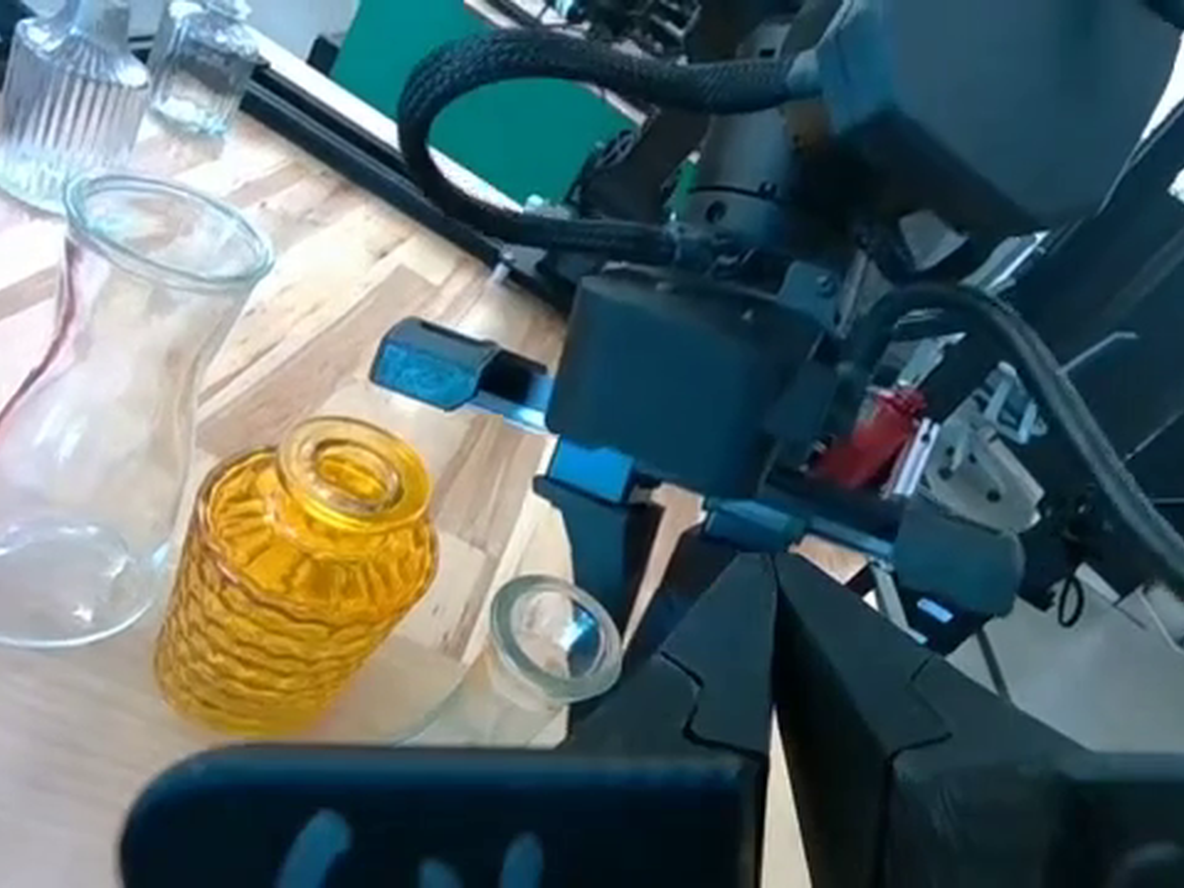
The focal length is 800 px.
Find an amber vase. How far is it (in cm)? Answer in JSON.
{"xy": [309, 558], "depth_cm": 22.6}
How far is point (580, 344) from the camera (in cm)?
16.0
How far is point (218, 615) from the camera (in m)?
0.234
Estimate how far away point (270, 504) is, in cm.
22.7
